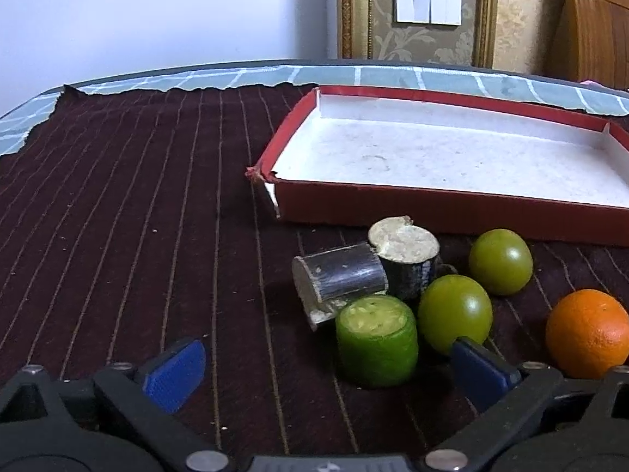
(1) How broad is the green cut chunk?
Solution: roughly 3.1 cm
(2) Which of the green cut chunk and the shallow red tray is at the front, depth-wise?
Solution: the green cut chunk
